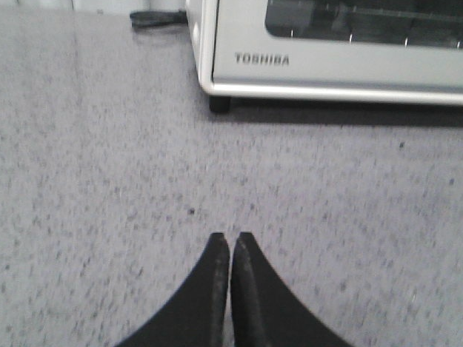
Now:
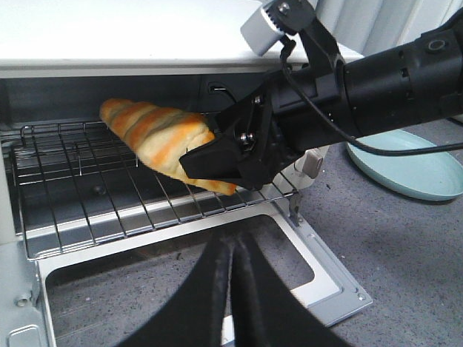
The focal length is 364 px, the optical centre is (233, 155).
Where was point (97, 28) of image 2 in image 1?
out of view
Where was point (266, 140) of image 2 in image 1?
out of view
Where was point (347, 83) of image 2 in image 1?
moved
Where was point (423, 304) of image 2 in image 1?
out of view
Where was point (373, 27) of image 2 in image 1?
out of view
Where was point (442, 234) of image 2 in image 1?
out of view
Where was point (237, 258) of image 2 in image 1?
on the gripper
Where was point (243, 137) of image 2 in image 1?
out of view
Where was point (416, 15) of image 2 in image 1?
out of view
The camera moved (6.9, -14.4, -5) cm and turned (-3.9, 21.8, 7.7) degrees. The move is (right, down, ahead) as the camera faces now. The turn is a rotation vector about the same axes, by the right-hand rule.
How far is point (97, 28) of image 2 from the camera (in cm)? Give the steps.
Same point in image 1: out of view, so can't triangulate
Estimated depth ≈ 27.0 cm
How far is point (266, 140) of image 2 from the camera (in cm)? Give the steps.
Same point in image 1: out of view, so can't triangulate
Estimated depth ≈ 25.8 cm
